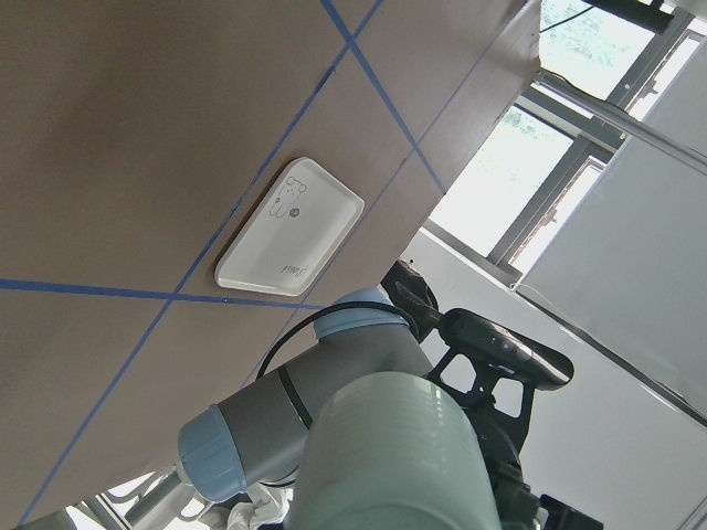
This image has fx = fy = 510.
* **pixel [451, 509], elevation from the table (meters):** 0.39
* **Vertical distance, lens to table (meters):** 0.37
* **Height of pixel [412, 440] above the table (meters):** 0.37
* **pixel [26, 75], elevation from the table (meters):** 0.00
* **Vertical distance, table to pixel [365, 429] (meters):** 0.35
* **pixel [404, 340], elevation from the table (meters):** 0.30
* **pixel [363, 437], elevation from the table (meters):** 0.35
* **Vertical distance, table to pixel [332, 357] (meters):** 0.26
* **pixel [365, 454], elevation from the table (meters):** 0.36
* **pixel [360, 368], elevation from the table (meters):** 0.29
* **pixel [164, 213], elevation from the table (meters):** 0.00
